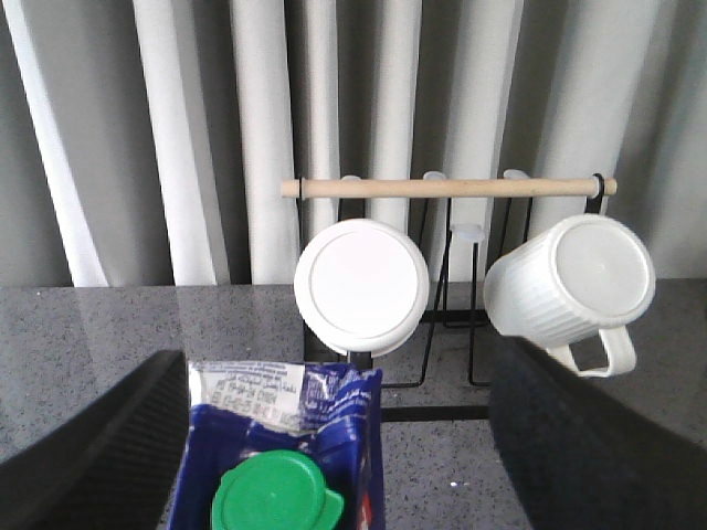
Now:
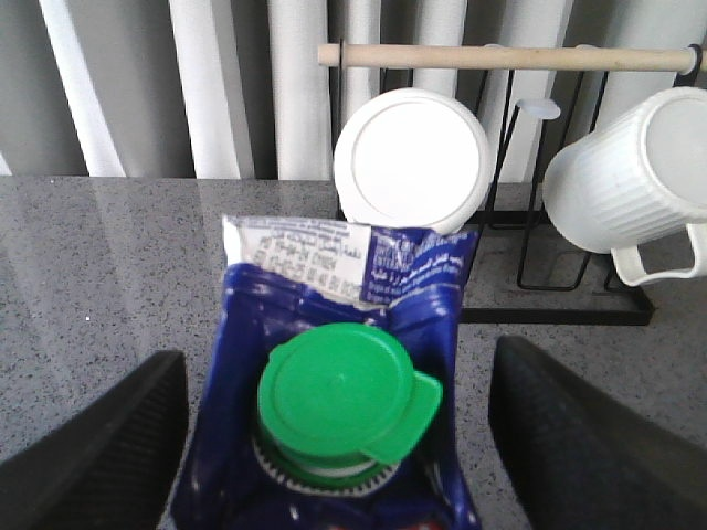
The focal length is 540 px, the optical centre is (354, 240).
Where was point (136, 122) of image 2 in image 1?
[120, 237]
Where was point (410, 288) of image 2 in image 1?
[333, 416]
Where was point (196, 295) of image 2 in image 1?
hidden
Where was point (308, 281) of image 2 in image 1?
[254, 414]
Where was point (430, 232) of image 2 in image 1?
[350, 369]
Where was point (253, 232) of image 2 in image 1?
[212, 376]
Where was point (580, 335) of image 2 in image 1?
hidden
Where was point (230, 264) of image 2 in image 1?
[193, 404]
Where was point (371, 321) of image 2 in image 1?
[304, 444]
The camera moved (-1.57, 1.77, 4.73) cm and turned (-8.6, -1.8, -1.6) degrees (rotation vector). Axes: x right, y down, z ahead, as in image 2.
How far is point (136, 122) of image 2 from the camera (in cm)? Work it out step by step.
Same point in image 1: (120, 237)
Lens distortion: small
Corrected for the turn = (120, 237) rotated by (8.6, 1.8, 1.6) degrees = (138, 149)
Disparity in y = 149 - 122 = 27 px
Pixels from centre = 149 - 240 = -91 px
Depth = (focal length * move down - pixels from centre * move ahead) / disparity = (540 * 1.77 - (-91) * 4.73) / 27 = (955.8 - (-430.43)) / 27 = 1386.23 / 27 = 51.3 cm
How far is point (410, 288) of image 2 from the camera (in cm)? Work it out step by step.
Same point in image 1: (333, 416)
Lens distortion: small
Corrected for the turn = (333, 416) rotated by (8.6, 1.8, 1.6) degrees = (347, 329)
Disparity in x = 347 - 410 = -63 px
Pixels from centre = 347 - 354 = -7 px
Depth = (focal length * move right - pixels from centre * move ahead) / disparity = (540 * (-1.57) - (-7) * 4.73) / (-63) = (-847.8 - (-33.11)) / (-63) = -814.69 / (-63) = 12.9 cm
